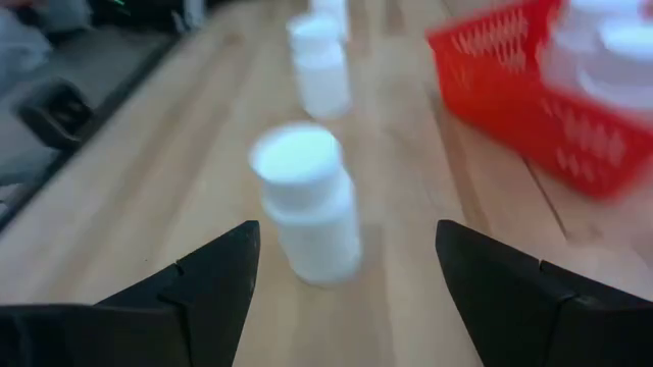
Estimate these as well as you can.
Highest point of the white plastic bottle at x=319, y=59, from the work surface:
7.0 centimeters
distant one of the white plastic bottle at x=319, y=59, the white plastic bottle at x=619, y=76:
the white plastic bottle at x=319, y=59
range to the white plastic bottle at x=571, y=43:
18.5 centimeters
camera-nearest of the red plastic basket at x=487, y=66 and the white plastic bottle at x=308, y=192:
the white plastic bottle
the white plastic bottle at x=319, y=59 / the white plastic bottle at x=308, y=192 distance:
14.7 centimeters
